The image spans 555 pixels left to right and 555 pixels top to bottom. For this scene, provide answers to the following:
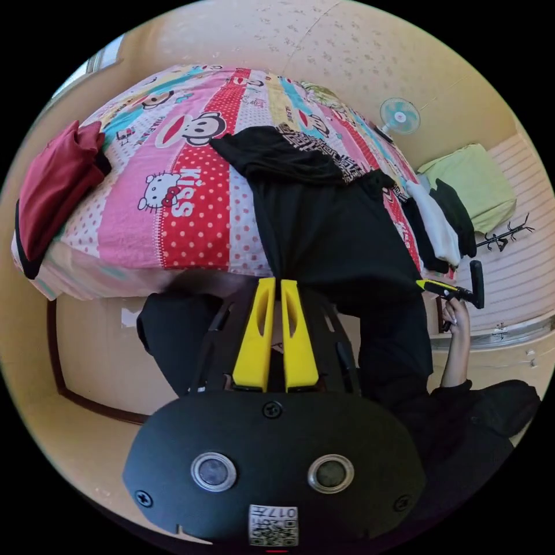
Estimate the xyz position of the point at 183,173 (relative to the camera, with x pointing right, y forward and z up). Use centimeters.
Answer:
(-16.4, 21.3, 18.6)

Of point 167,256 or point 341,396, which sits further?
point 167,256

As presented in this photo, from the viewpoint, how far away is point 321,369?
6.5 centimetres

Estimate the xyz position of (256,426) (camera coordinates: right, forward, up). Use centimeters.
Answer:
(-0.7, 4.1, -4.7)

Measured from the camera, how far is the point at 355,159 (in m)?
0.496

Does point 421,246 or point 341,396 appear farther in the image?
point 421,246

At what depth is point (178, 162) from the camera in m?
0.216

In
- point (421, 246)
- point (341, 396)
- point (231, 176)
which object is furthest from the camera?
point (421, 246)

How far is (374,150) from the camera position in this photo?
636 mm

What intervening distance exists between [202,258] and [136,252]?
10.7 cm

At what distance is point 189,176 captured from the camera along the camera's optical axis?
21.6 cm

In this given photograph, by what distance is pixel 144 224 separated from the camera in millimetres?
183

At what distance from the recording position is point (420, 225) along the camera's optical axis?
0.477m

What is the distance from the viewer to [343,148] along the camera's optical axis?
1.620 ft

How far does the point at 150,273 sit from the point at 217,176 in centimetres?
20.1

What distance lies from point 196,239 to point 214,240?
2.7 centimetres

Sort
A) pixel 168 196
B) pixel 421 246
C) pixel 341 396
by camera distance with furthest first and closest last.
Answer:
pixel 421 246
pixel 168 196
pixel 341 396

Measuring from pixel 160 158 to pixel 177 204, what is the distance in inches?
5.51

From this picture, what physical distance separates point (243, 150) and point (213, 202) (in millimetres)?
154

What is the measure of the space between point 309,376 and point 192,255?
23.1 centimetres

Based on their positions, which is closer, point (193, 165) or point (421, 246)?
point (193, 165)

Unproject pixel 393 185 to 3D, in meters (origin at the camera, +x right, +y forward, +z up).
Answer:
(0.505, 0.536, 0.426)

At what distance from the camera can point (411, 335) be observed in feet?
1.180
